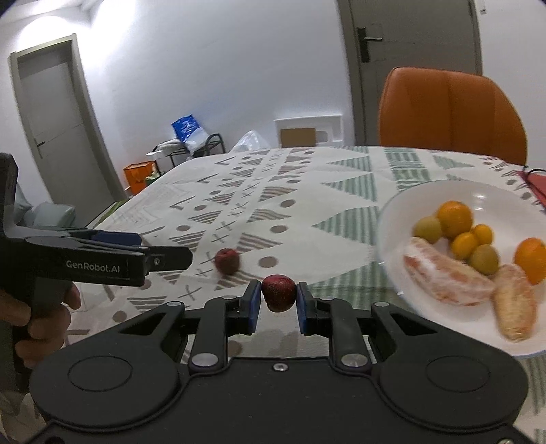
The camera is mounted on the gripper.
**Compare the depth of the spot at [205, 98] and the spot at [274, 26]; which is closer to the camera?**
spot at [274, 26]

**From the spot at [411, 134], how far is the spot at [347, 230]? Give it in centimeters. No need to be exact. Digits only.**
47

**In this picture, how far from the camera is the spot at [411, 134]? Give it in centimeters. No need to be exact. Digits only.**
55

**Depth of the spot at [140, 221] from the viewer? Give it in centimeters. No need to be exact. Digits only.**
35

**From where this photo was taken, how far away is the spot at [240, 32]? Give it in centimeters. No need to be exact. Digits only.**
134

